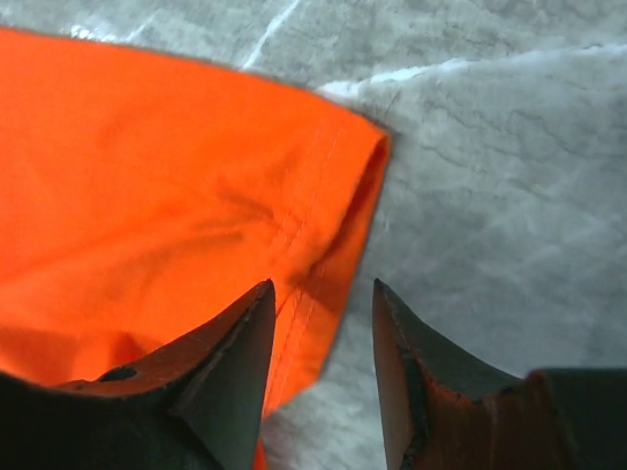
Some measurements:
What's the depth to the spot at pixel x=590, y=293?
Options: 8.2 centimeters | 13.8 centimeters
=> 13.8 centimeters
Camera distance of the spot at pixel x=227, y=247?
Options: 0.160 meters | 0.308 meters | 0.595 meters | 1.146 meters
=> 0.160 meters
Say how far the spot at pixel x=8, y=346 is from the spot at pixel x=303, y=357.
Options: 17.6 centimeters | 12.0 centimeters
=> 12.0 centimeters
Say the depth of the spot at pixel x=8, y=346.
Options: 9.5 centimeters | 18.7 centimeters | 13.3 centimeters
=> 18.7 centimeters
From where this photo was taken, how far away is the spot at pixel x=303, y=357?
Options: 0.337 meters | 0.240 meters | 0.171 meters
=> 0.171 meters
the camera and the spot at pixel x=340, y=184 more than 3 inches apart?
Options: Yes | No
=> Yes
